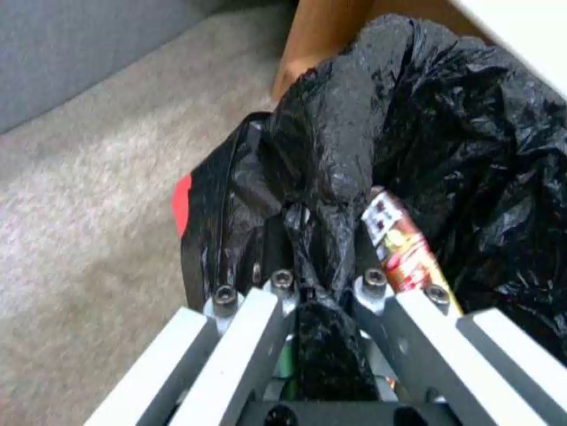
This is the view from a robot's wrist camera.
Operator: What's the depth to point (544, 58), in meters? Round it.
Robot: 0.32 meters.
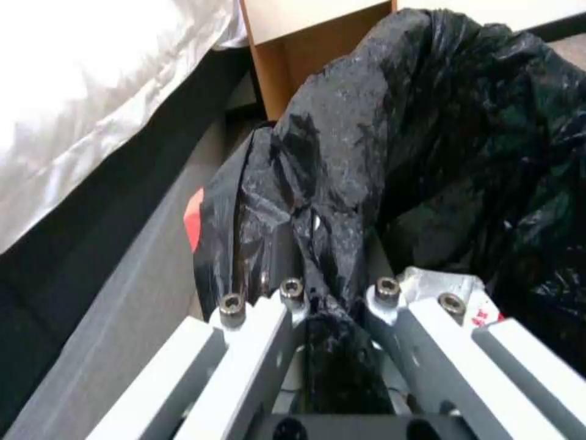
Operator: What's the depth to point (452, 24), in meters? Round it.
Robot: 0.15 meters.
